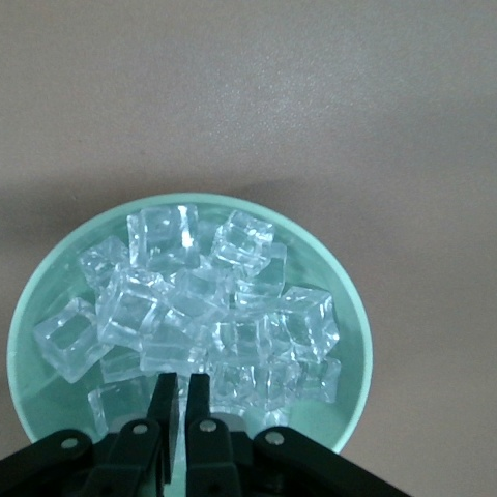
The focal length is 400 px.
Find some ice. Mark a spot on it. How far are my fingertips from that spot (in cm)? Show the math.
Where the fingertips would meet: pixel (184, 396), depth ≈ 16.4 cm
Ice: pixel (66, 339), depth ≈ 16.4 cm
Ahead = object depth - fingertip depth = 16.4 - 16.4 = 0.0 cm
Right of the fingertips ≈ -4.8 cm
Down from the fingertips ≈ -2.3 cm
Total distance = √(ahead² + right² + down²) = √(0.0² + (-4.8)² + (-2.3)²) = 5.3 cm
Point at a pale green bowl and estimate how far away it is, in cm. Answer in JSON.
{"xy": [50, 404], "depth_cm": 16.2}
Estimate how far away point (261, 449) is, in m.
0.107
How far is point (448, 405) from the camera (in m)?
0.214
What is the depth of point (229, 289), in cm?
16.7
